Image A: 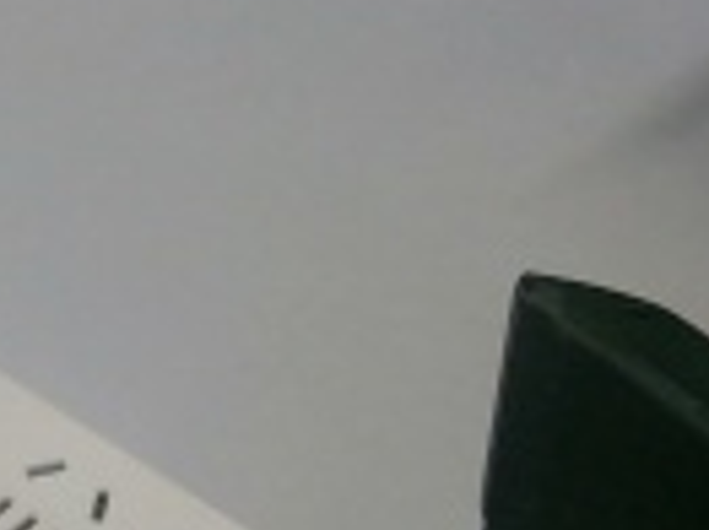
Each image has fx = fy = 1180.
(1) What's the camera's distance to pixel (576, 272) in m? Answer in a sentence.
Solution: From where the picture was taken, pixel (576, 272) is about 0.354 metres away.
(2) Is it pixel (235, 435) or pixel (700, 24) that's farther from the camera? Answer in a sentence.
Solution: Seen from the camera, of pixel (235, 435) and pixel (700, 24) the further one is pixel (700, 24).
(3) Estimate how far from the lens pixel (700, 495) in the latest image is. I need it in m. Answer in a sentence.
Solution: Pixel (700, 495) in the latest image lies at roughly 0.087 metres from the camera.
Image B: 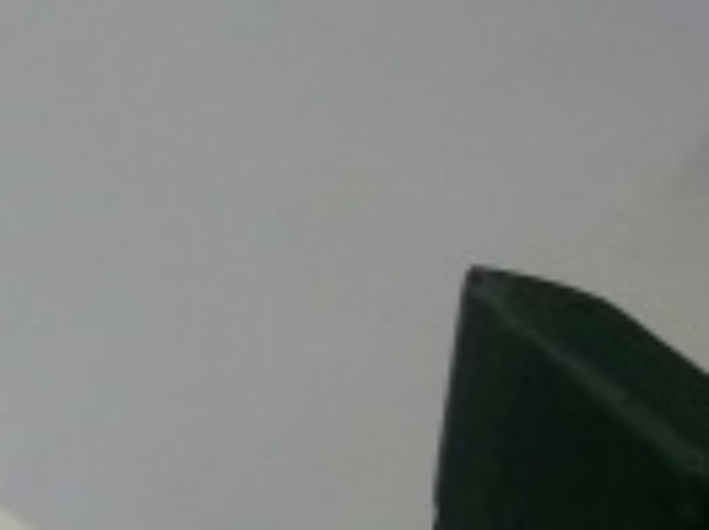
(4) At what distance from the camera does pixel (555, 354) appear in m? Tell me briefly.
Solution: The z-distance from the camera to pixel (555, 354) is 0.098 metres.
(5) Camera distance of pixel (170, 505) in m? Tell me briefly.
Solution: The z-distance from the camera to pixel (170, 505) is 0.240 metres.
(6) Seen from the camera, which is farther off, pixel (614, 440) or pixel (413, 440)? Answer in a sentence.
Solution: When pixel (614, 440) and pixel (413, 440) are compared by camera distance, the farther is pixel (413, 440).
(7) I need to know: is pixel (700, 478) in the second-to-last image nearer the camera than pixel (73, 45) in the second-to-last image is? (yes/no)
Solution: yes
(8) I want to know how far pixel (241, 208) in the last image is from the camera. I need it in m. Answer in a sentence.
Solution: The depth of pixel (241, 208) in the last image is 0.323 metres.
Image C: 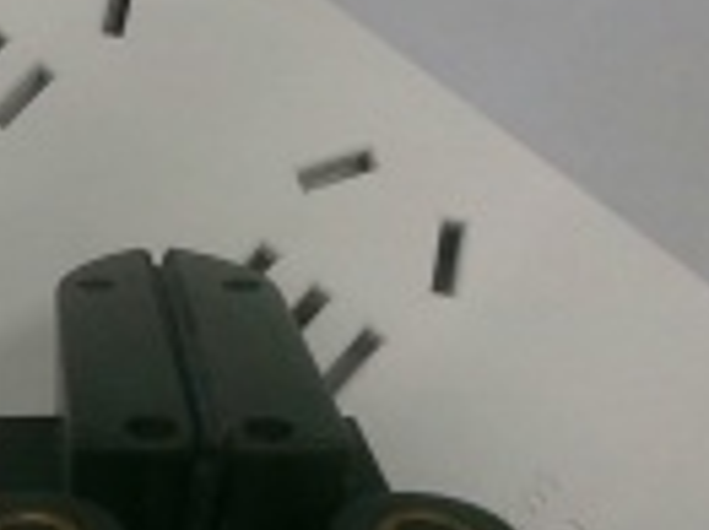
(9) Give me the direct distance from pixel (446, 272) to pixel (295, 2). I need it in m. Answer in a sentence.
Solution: The direct distance between pixel (446, 272) and pixel (295, 2) works out to 0.032 metres.
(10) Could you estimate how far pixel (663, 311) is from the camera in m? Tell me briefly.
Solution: The depth of pixel (663, 311) is 0.120 metres.
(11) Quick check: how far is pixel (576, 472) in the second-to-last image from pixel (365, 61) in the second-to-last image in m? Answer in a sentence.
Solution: The distance from pixel (576, 472) in the second-to-last image to pixel (365, 61) in the second-to-last image is 0.308 metres.
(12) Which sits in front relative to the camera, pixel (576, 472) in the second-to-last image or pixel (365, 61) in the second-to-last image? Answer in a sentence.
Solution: Between pixel (576, 472) in the second-to-last image and pixel (365, 61) in the second-to-last image, the lens is nearest to pixel (576, 472) in the second-to-last image.
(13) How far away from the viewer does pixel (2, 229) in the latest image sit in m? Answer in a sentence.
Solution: Measured from the camera, pixel (2, 229) in the latest image is 0.112 metres away.
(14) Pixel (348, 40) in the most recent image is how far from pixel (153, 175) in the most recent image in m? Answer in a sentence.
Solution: Between pixel (153, 175) in the most recent image and pixel (348, 40) in the most recent image, the distance is 0.025 metres.
